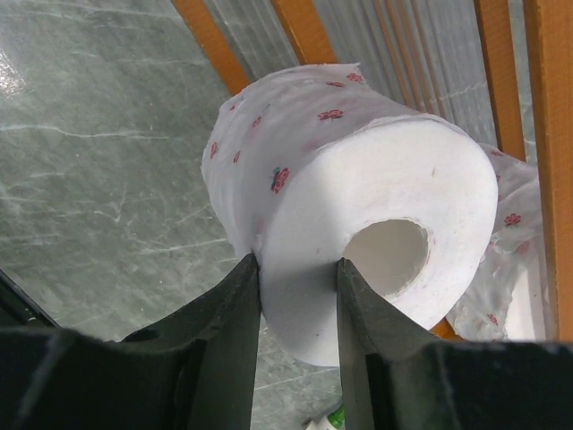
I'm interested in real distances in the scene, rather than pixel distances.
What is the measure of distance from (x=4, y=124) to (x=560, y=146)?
1.312 feet

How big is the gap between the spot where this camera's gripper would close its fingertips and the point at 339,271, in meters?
0.029

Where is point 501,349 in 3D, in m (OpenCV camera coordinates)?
(0.019, 0.012, 0.032)

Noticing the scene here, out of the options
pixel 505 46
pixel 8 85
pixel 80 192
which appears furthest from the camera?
pixel 80 192

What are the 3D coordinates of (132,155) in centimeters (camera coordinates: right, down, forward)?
(-14.7, -5.7, 38.4)

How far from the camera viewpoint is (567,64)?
0.393 feet

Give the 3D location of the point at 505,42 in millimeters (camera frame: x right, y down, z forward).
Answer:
(153, -120, 256)

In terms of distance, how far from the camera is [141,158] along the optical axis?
1.273 ft

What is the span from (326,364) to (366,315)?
0.273ft

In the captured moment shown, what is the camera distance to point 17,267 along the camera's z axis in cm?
40.6

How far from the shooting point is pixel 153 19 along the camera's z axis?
0.334 metres

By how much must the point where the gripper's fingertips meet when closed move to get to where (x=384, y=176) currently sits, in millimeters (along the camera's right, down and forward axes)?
(26, -31, -22)

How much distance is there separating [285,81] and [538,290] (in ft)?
0.626

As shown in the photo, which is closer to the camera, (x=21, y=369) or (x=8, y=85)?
(x=21, y=369)

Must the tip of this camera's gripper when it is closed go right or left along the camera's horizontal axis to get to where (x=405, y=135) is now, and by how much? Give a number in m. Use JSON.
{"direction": "right", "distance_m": 0.032}

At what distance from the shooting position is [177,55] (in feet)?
1.158

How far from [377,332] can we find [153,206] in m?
0.377

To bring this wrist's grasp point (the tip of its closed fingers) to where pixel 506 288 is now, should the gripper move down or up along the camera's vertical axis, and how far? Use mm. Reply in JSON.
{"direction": "down", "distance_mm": 26}

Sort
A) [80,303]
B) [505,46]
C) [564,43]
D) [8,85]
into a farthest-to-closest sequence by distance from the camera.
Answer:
[80,303] → [8,85] → [505,46] → [564,43]

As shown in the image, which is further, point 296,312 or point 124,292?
point 124,292

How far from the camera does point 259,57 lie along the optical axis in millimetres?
369

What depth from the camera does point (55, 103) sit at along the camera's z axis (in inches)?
13.57

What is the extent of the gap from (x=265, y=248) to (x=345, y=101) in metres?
0.063

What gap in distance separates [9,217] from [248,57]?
0.880ft

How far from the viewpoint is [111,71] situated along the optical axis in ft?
1.130

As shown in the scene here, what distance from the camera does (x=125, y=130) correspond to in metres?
0.372
